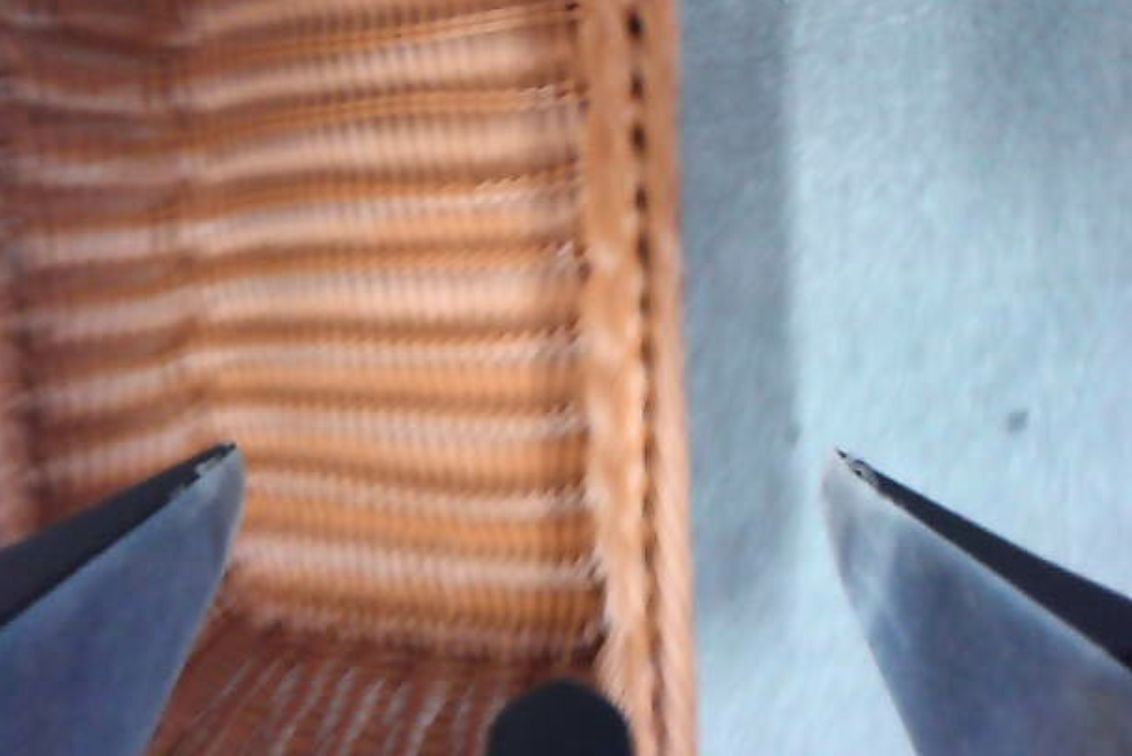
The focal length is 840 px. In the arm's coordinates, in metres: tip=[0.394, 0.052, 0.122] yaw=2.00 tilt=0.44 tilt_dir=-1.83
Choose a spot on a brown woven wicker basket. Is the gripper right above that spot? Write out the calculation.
Brown woven wicker basket: pixel (321, 135)
Where the gripper would land: (624, 409)
Gap right in the picture ≈ -0.104 m
Gap up in the picture ≈ 0.064 m
Picture right, in the arm's axes = (cos(yaw), sin(yaw)) = (cos(2.00), sin(2.00)) = (-0.416, 0.909)
Picture up, in the arm's axes = (-sin(yaw), cos(yaw)) = (-0.909, -0.416)
Move = gap right × picture right + gap up × picture up = -0.104 × (-0.416, 0.909) + 0.064 × (-0.909, -0.416) = (-0.015, -0.121) m
New position = tip + move = (0.394, 0.052) + (-0.015, -0.121) = (0.379, -0.069) m
Length of the move = √((-0.015)² + (-0.121)²) = 0.122 m
Lined up (within 0.02 m)? 0.122 ≥ 0.02, so no
